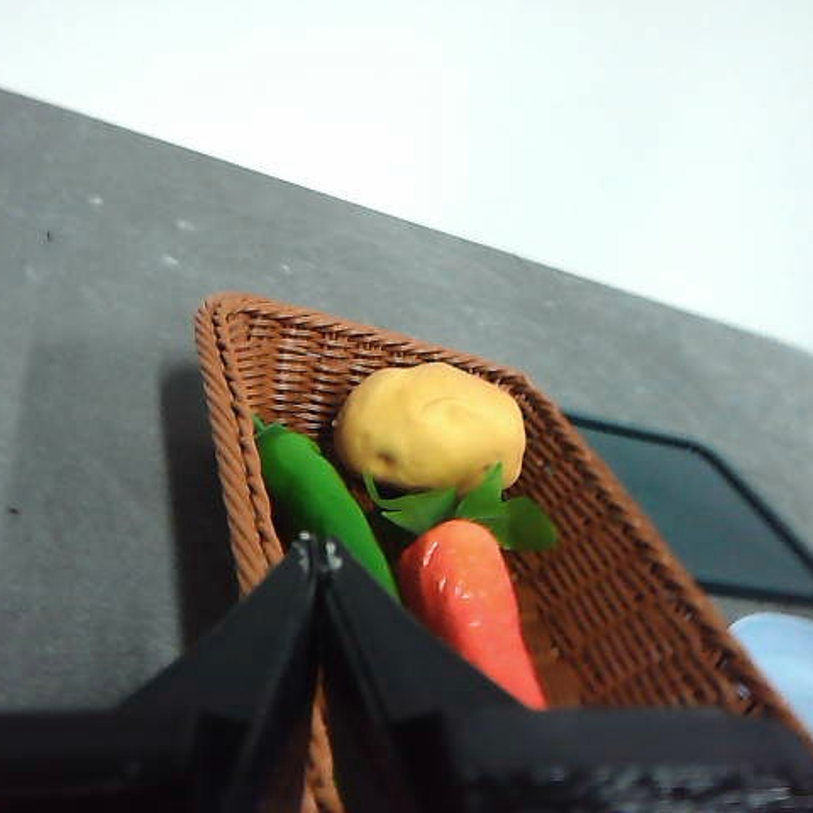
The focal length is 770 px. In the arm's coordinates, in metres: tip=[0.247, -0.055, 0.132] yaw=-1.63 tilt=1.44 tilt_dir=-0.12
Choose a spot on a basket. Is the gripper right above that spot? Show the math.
Basket: pixel (620, 625)
Where the gripper would land: below the image
Offset right in the image ≈ 0.169 m
Offset up in the image ≈ 0.128 m
Image right, in the arm's axes = (cos(yaw), sin(yaw)) = (cos(-1.63), sin(-1.63)) = (-0.059, -0.998)
Image up, in the arm's axes = (-sin(yaw), cos(yaw)) = (0.998, -0.059)
Move = offset right × image right + offset up × image up = 0.169 × (-0.059, -0.998) + 0.128 × (0.998, -0.059) = (0.118, -0.176) m
Goal = tip + move = (0.247, -0.055) + (0.118, -0.176) = (0.365, -0.231) m
Length of the move = √(0.118² + (-0.176)²) = 0.212 m
Lined up (within 0.02 m)? 0.212 ≥ 0.02, so no
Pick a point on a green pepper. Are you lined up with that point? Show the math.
Green pepper: pixel (304, 483)
Where the gripper would land: below the image
Offset right in the image ≈ 0.027 m
Offset up in the image ≈ 0.145 m
Image right, in the arm's axes = (cos(yaw), sin(yaw)) = (cos(-1.63), sin(-1.63)) = (-0.059, -0.998)
Image up, in the arm's axes = (-sin(yaw), cos(yaw)) = (0.998, -0.059)
Move = offset right × image right + offset up × image up = 0.027 × (-0.059, -0.998) + 0.145 × (0.998, -0.059) = (0.143, -0.036) m
Goal = tip + move = (0.247, -0.055) + (0.143, -0.036) = (0.390, -0.091) m
Length of the move = √(0.143² + (-0.036)²) = 0.147 m
Lined up (within 0.02 m)? 0.147 ≥ 0.02, so no
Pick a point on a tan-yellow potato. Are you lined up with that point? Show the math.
Tan-yellow potato: pixel (429, 424)
Where the gripper would land: below the image
Offset right in the image ≈ 0.079 m
Offset up in the image ≈ 0.192 m
Image right, in the arm's axes = (cos(yaw), sin(yaw)) = (cos(-1.63), sin(-1.63)) = (-0.059, -0.998)
Image up, in the arm's axes = (-sin(yaw), cos(yaw)) = (0.998, -0.059)
Move = offset right × image right + offset up × image up = 0.079 × (-0.059, -0.998) + 0.192 × (0.998, -0.059) = (0.187, -0.090) m
Goal = tip + move = (0.247, -0.055) + (0.187, -0.090) = (0.434, -0.145) m
Length of the move = √(0.187² + (-0.090)²) = 0.208 m
Lined up (within 0.02 m)? 0.208 ≥ 0.02, so no
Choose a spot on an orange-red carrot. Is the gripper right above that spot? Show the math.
Orange-red carrot: pixel (451, 571)
Where the gripper would land: below the image
Offset right in the image ≈ 0.084 m
Offset up in the image ≈ 0.114 m
Image right, in the arm's axes = (cos(yaw), sin(yaw)) = (cos(-1.63), sin(-1.63)) = (-0.059, -0.998)
Image up, in the arm's axes = (-sin(yaw), cos(yaw)) = (0.998, -0.059)
Move = offset right × image right + offset up × image up = 0.084 × (-0.059, -0.998) + 0.114 × (0.998, -0.059) = (0.109, -0.091) m
Goal = tip + move = (0.247, -0.055) + (0.109, -0.091) = (0.356, -0.146) m
Length of the move = √(0.109² + (-0.091)²) = 0.142 m
Lined up (within 0.02 m)? 0.142 ≥ 0.02, so no
